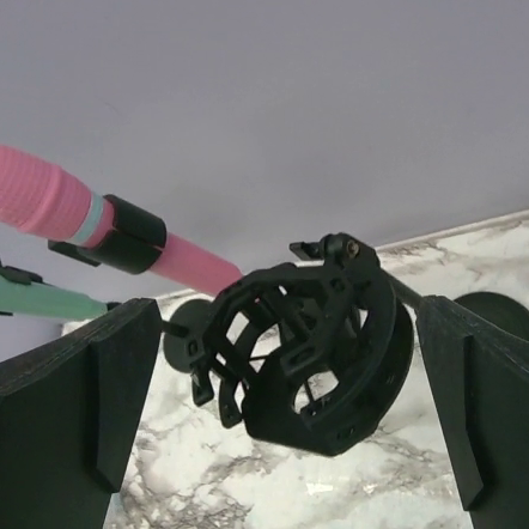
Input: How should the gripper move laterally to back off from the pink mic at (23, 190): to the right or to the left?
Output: right
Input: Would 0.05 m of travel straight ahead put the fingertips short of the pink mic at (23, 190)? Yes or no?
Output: yes
